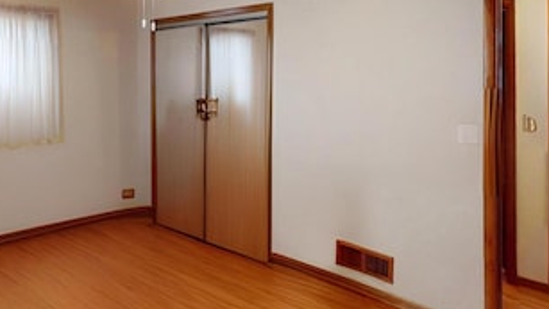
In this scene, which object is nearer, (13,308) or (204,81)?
(13,308)

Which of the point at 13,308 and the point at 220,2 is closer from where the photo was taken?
the point at 13,308

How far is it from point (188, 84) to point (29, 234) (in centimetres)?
209

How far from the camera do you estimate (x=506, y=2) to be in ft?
11.7

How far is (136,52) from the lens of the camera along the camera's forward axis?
15.5 ft

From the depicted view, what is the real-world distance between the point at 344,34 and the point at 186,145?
186cm

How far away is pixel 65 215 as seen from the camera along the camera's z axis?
4197mm

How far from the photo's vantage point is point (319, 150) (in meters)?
3.48

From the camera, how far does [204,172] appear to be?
418 centimetres

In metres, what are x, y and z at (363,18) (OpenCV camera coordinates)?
(0.58, -0.95, 3.17)

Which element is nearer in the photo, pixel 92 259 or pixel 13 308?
pixel 13 308

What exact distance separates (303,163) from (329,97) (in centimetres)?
56

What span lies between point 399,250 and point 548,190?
49.9 inches

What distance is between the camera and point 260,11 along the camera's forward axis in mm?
3653

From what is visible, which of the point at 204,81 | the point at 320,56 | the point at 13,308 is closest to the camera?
the point at 13,308

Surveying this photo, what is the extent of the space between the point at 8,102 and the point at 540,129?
4283mm

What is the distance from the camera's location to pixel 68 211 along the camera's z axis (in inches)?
166

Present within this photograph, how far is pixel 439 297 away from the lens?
10.1ft

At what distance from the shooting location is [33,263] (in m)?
3.39

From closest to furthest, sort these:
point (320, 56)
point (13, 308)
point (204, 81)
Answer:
point (13, 308)
point (320, 56)
point (204, 81)

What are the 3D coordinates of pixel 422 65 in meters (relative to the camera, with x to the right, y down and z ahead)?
(0.89, -0.57, 2.98)

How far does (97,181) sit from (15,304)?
185 centimetres

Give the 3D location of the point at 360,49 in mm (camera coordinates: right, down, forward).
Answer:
(556, -743, 3205)
